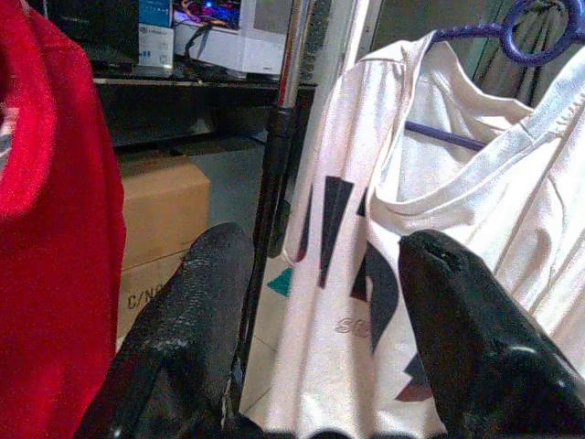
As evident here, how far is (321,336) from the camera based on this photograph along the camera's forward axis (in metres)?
0.422

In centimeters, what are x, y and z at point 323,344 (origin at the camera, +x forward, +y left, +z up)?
(42.3, -3.1, -13.5)

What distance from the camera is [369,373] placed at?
404mm

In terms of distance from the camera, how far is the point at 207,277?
73 millimetres

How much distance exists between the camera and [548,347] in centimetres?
6.0

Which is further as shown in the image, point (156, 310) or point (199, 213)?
point (199, 213)

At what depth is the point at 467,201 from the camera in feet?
0.970

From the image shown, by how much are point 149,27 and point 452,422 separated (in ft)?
3.223

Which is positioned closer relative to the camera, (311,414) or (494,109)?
(494,109)

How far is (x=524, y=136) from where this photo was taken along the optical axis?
0.912ft

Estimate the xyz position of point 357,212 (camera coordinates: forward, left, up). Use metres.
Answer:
(0.370, -0.061, 0.011)

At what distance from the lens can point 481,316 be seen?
66 mm

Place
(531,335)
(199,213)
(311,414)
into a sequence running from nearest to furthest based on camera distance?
(531,335), (311,414), (199,213)

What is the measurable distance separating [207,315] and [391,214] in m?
0.273

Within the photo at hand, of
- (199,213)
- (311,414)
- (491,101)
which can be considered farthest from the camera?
(199,213)

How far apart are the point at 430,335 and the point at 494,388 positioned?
2.0cm

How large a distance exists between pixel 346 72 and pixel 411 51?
6.5cm

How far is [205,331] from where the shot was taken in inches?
2.51

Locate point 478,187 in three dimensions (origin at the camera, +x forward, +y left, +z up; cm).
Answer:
(29.0, -14.2, 2.8)

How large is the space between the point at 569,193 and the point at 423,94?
145 mm

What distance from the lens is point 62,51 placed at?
29.8cm

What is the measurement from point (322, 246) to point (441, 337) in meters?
0.331
